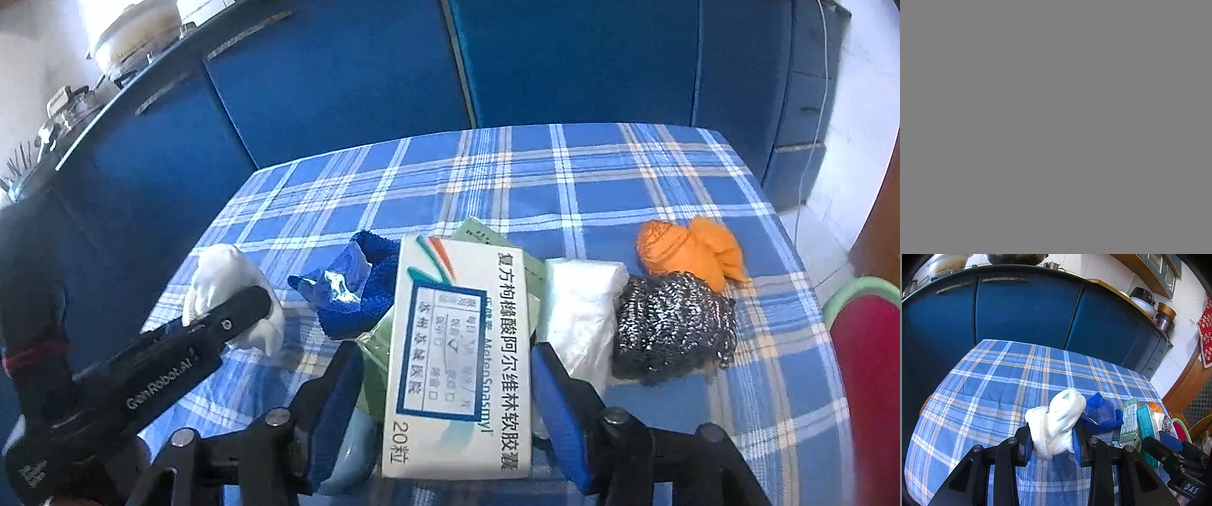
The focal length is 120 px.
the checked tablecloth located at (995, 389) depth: 17.4 cm
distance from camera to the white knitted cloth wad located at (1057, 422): 8.8 cm
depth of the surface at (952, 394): 14.5 cm
